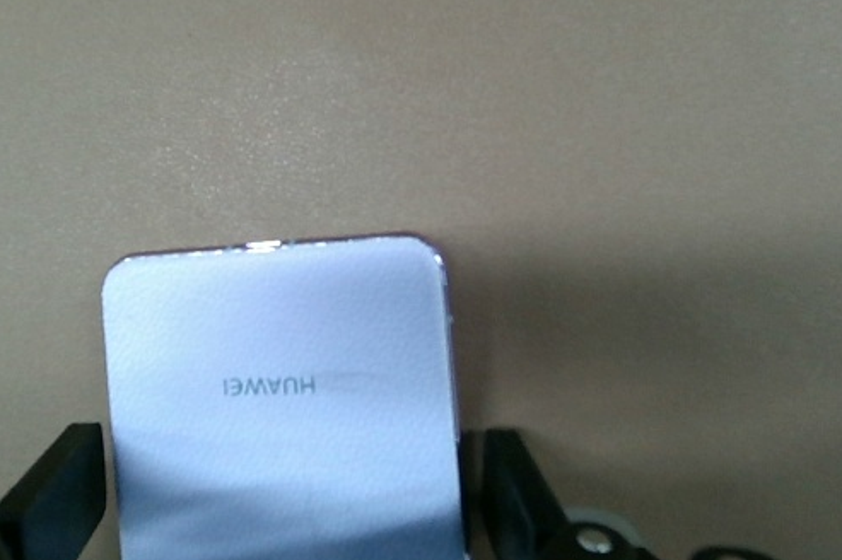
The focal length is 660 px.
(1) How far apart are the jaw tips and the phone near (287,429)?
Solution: 0.036 meters in a straight line.
